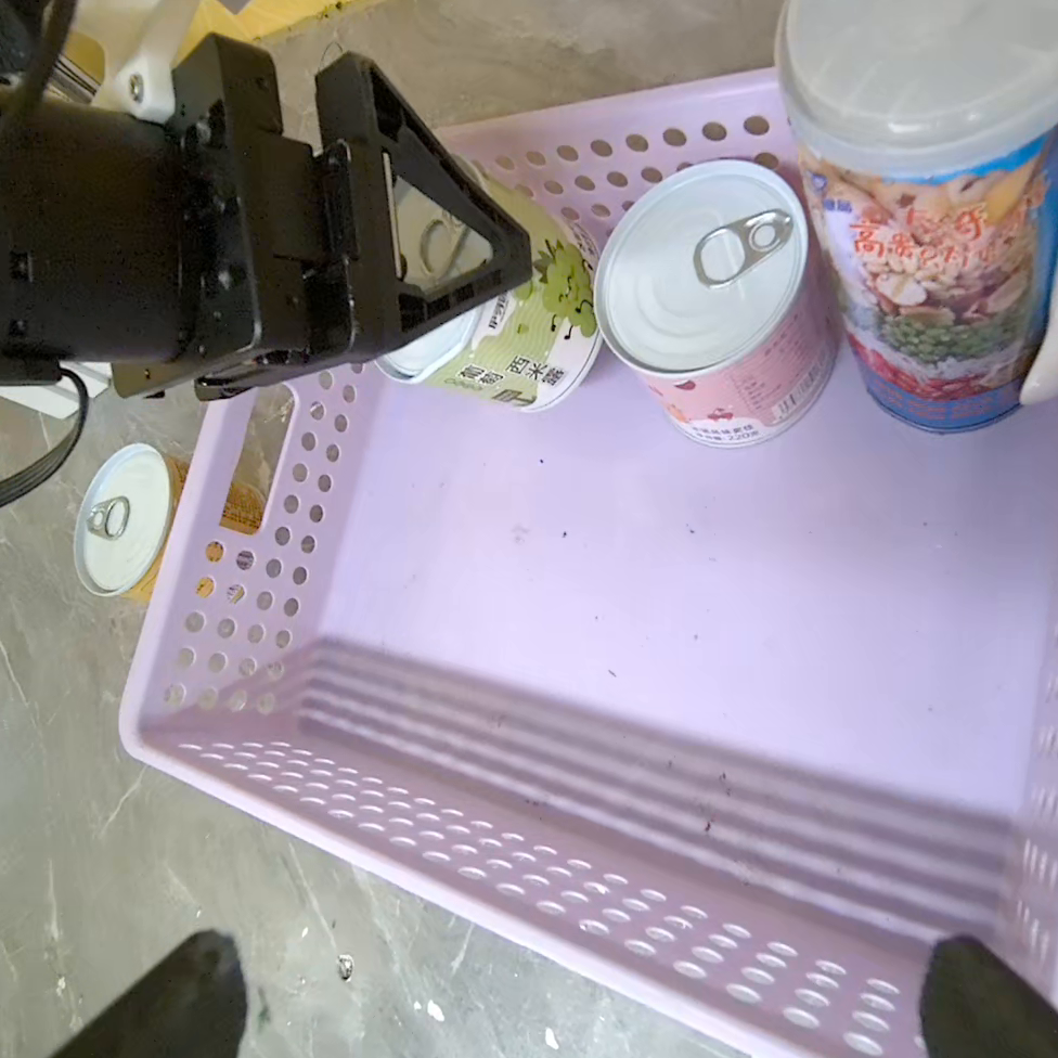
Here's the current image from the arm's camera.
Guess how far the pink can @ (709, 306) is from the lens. 25 centimeters from the camera.
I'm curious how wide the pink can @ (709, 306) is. 7 centimeters
